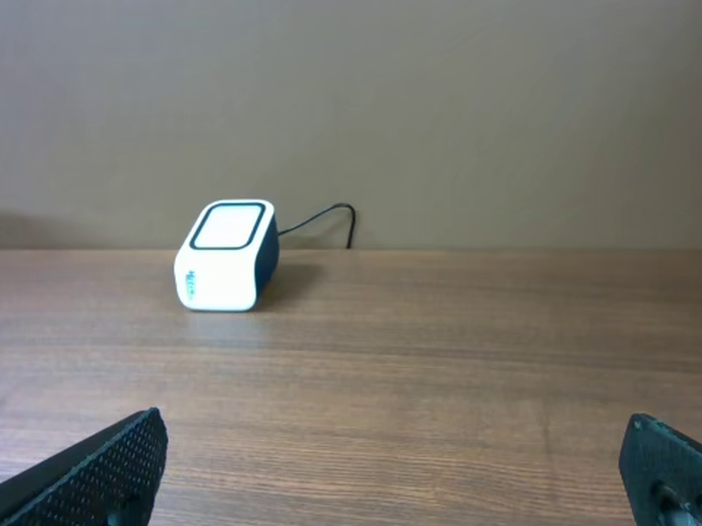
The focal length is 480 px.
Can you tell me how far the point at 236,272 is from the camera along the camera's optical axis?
500mm

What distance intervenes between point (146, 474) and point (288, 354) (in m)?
0.353

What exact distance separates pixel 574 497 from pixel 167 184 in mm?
598

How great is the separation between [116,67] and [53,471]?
646mm

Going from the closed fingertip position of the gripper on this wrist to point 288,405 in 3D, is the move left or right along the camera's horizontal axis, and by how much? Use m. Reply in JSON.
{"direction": "left", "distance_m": 0.056}

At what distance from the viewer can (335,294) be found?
0.533m

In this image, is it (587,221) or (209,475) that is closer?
(209,475)

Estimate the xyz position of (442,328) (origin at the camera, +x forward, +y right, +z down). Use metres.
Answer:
(0.454, 0.089, 0.063)

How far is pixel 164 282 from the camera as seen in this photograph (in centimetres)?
60.1

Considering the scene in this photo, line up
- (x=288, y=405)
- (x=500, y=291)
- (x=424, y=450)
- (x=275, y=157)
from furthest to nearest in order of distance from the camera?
1. (x=275, y=157)
2. (x=500, y=291)
3. (x=288, y=405)
4. (x=424, y=450)

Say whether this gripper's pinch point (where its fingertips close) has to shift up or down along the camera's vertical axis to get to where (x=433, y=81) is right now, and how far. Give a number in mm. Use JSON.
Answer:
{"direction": "up", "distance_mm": 243}

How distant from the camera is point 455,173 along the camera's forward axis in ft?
1.897

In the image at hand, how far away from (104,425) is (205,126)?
1.249ft

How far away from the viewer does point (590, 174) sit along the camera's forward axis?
1.788ft

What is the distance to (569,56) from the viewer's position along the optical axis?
496mm

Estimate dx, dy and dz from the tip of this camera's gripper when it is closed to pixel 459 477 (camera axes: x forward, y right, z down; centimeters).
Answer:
(20.6, 6.2, 10.4)

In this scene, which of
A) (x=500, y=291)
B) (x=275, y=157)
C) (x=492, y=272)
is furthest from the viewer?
(x=275, y=157)

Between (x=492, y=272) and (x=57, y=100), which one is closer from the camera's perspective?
(x=492, y=272)

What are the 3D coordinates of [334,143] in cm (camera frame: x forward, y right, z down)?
(59.2, -1.9, -14.8)

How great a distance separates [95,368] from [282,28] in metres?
0.405

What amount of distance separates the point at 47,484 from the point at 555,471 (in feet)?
0.997

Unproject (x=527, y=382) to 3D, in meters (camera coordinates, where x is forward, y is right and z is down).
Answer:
(0.373, 0.143, 0.097)

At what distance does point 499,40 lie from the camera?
0.504 m

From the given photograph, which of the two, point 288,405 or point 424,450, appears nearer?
point 424,450

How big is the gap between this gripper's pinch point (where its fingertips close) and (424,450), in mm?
251

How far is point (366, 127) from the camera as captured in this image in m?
0.576

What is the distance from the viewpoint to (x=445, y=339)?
43.6 centimetres
